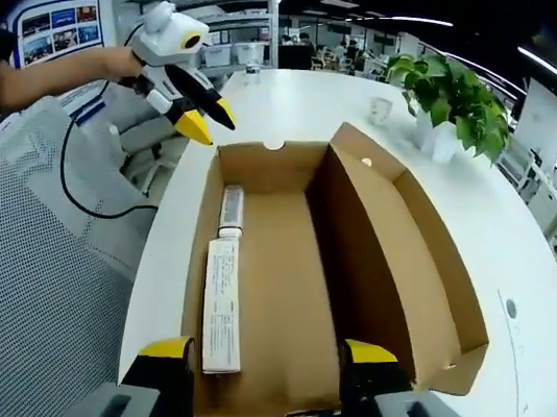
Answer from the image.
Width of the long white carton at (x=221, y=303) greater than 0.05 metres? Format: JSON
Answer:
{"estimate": false}
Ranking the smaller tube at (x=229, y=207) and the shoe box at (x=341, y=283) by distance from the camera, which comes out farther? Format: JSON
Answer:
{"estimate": "smaller tube"}
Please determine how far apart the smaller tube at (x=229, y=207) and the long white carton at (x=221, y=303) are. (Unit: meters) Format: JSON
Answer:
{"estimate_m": 0.144}
